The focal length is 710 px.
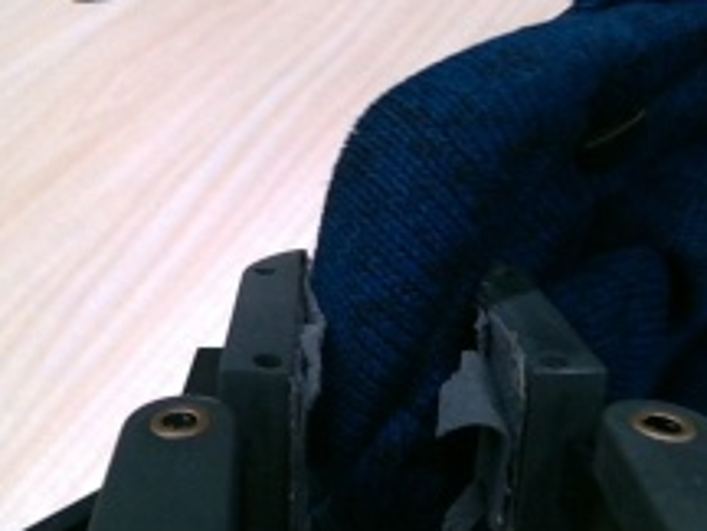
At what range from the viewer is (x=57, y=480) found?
199 millimetres

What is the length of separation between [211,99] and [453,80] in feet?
0.77

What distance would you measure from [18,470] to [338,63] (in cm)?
20.2

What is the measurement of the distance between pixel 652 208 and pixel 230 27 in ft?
0.87

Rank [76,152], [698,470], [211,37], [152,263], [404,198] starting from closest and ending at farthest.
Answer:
[698,470]
[404,198]
[152,263]
[76,152]
[211,37]

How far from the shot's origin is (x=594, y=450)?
0.07 m

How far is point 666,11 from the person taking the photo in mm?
108

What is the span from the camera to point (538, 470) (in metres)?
0.07

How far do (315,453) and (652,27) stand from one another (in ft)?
0.24

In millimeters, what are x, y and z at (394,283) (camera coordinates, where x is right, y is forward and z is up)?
(5, 85, -2)

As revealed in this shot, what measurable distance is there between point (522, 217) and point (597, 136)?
0.02 metres

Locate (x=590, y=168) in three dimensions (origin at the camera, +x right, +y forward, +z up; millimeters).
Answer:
(33, 101, 13)

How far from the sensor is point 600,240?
108 mm

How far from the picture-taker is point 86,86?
321 mm

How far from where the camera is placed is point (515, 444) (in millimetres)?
76

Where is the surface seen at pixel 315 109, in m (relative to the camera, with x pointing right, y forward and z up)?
(-0.016, 0.289, 0.063)

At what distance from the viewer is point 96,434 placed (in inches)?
8.18

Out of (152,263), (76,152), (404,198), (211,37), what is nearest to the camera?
(404,198)

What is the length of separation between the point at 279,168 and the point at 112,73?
0.11m

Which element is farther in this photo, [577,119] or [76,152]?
[76,152]

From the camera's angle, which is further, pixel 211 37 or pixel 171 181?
pixel 211 37

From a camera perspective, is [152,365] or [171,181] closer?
[152,365]

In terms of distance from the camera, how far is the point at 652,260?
0.11m
